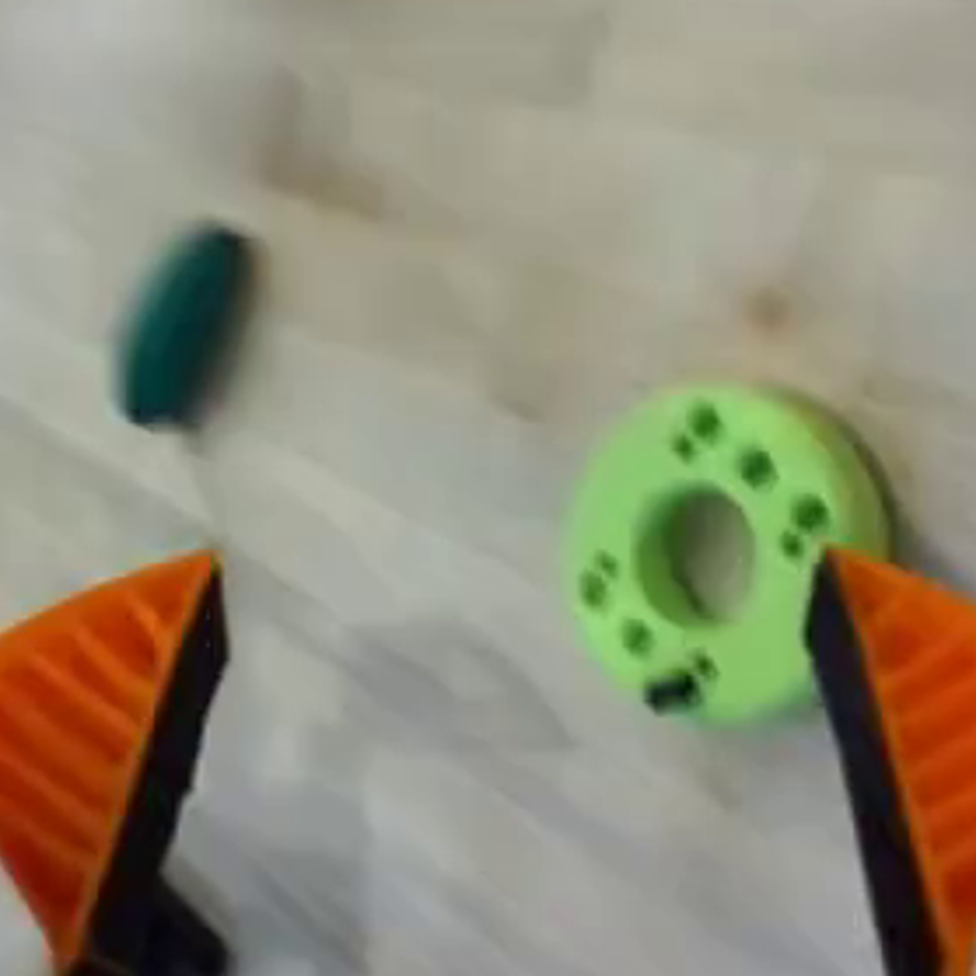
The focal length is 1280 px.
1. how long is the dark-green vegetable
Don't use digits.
Eight centimetres
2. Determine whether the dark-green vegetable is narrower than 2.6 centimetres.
Nope
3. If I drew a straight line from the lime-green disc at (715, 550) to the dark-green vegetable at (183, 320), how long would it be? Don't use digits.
Twenty-four centimetres
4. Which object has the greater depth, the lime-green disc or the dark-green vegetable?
The dark-green vegetable
